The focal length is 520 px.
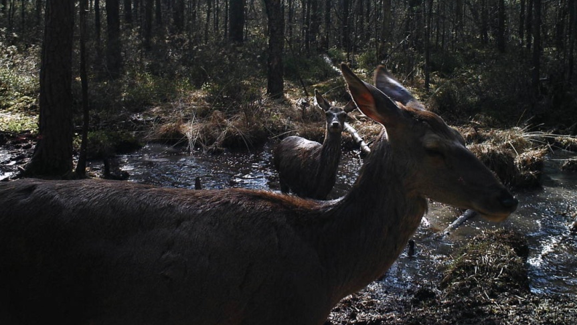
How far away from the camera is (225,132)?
45.5 feet

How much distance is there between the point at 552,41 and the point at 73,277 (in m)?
27.8

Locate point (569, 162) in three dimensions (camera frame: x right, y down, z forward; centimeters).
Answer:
(662, 1, 1217)

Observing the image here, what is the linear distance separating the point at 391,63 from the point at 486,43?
25.1 feet

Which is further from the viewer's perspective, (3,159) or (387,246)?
(3,159)

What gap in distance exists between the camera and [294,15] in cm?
4081

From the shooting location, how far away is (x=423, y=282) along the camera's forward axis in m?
6.51

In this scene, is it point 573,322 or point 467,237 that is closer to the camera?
point 573,322

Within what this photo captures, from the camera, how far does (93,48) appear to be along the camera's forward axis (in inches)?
862

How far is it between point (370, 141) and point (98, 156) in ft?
22.1

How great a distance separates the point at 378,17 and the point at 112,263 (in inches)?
1305

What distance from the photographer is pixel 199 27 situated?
102 feet

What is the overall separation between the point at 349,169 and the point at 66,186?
963 cm

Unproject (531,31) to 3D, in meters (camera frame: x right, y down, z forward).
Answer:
(11.21, -6.08, 23.86)

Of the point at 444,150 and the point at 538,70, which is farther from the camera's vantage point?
the point at 538,70

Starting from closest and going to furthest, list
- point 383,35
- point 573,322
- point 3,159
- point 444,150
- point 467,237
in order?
1. point 444,150
2. point 573,322
3. point 467,237
4. point 3,159
5. point 383,35

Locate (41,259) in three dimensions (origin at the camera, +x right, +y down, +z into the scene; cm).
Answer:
(-121, 47, 254)

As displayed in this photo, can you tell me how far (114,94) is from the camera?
16.3m

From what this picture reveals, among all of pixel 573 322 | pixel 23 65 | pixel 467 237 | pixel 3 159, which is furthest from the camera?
pixel 23 65

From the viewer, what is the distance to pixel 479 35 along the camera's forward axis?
29.4m

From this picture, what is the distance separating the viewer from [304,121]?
15003 millimetres

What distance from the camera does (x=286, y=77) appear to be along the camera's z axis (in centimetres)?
2238

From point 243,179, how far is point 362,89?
8.37m
